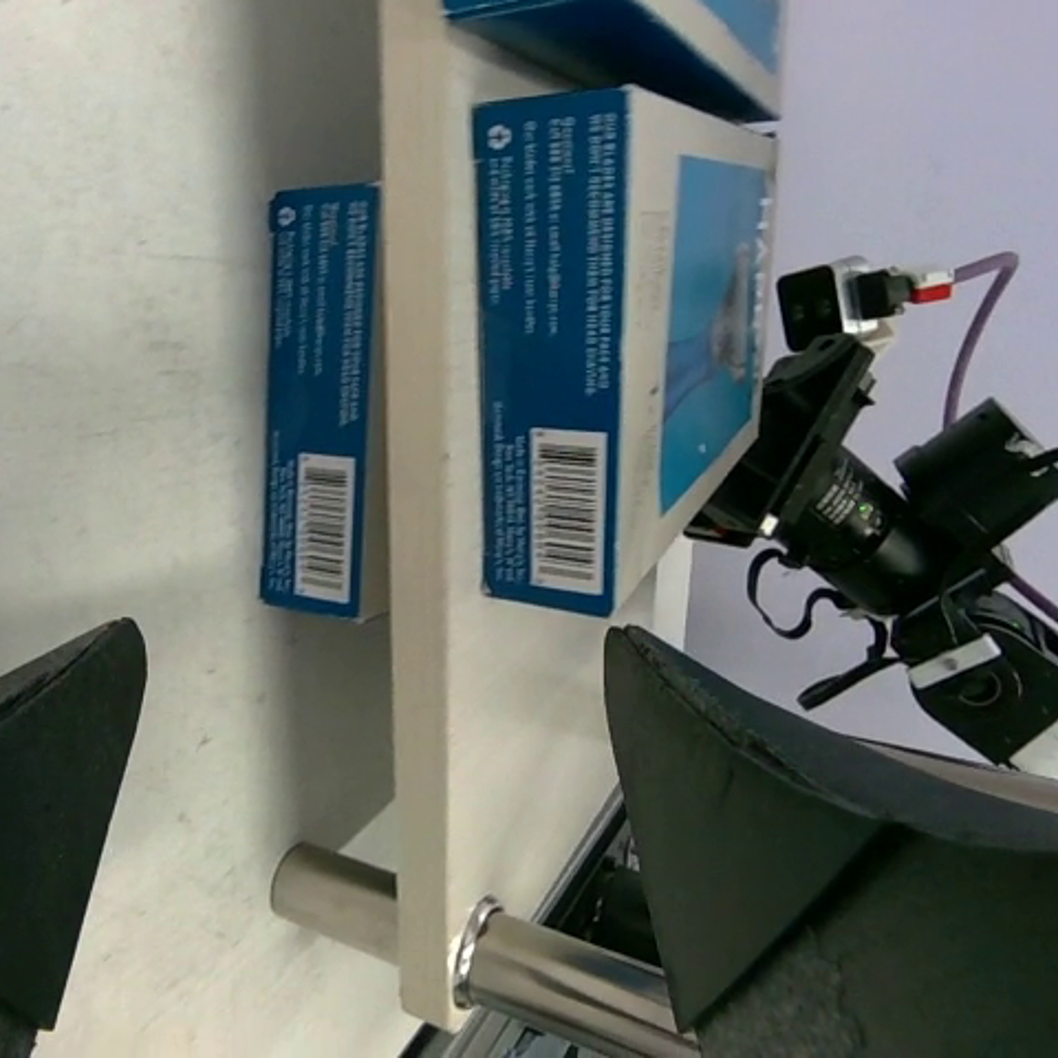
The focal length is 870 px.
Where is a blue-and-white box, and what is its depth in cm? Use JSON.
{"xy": [622, 199], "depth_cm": 17.4}
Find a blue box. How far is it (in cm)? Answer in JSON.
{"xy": [706, 54], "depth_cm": 20.2}
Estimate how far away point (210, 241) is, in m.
0.209
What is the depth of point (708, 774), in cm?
9.9
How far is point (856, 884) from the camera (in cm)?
6.7
